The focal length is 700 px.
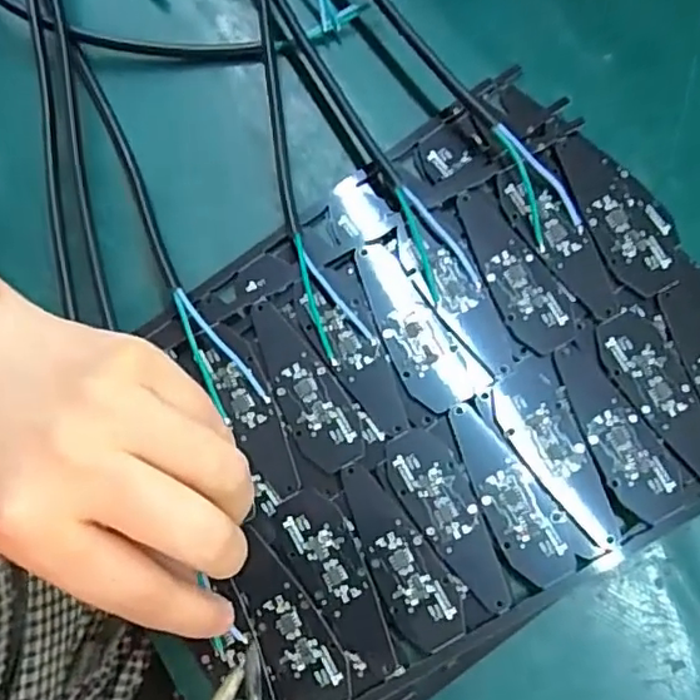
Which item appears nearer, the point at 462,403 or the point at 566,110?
the point at 462,403

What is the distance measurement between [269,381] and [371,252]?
6.2cm

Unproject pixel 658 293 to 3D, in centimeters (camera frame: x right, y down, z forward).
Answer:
(11.2, -2.0, 25.9)

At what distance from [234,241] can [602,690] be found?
0.211m

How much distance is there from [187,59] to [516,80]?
136 millimetres

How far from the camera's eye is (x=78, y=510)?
0.180 meters

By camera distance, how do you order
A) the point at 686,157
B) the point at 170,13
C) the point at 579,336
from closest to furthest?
the point at 579,336
the point at 686,157
the point at 170,13

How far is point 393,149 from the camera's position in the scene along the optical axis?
0.285 m

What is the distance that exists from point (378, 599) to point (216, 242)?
0.484 ft

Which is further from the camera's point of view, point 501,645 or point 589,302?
point 589,302

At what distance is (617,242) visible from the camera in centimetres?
26.3

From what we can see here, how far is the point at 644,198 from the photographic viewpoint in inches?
10.64

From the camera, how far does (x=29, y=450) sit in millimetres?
181

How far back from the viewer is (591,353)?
25.4 cm

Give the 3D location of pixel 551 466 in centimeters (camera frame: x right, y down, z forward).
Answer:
(7.0, 4.1, 24.2)

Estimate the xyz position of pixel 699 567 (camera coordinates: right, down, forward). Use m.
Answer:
(0.122, 0.076, 0.239)

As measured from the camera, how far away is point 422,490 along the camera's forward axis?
0.788 ft

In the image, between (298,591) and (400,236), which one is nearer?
(298,591)

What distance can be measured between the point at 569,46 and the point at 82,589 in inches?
10.90

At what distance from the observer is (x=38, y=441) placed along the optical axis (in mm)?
183

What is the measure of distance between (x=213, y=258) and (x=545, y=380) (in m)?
0.133

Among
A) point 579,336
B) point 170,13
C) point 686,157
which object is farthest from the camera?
point 170,13

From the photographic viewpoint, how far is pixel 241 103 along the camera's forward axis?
299 millimetres
